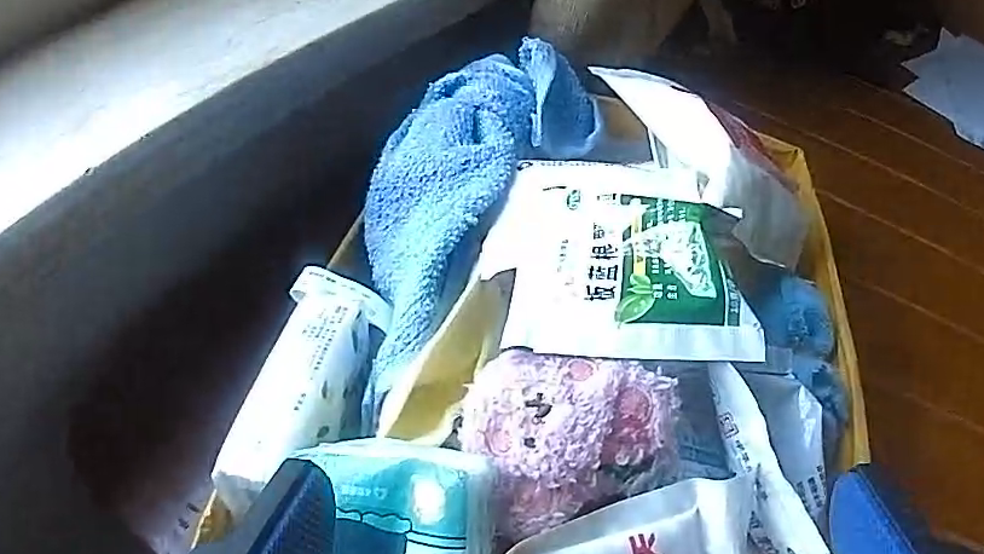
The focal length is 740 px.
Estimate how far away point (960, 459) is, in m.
0.288
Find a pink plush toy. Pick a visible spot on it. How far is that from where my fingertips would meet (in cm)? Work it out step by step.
Where the fingertips would meet: at (579, 458), depth ~ 13.1 cm
Pink plush toy: at (569, 427), depth ~ 17.7 cm
Ahead = object depth - fingertip depth = 17.7 - 13.1 = 4.6 cm
Right of the fingertips ~ -0.2 cm
Down from the fingertips ~ 0.4 cm
Distance = sqrt(ahead**2 + right**2 + down**2) = sqrt(4.6**2 + (-0.2)**2 + 0.4**2) = 4.6 cm
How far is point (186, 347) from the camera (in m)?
0.268
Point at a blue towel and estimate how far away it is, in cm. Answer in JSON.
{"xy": [443, 177], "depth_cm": 26.3}
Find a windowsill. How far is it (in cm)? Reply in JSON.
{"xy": [241, 45], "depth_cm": 26.6}
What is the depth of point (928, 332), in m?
0.346
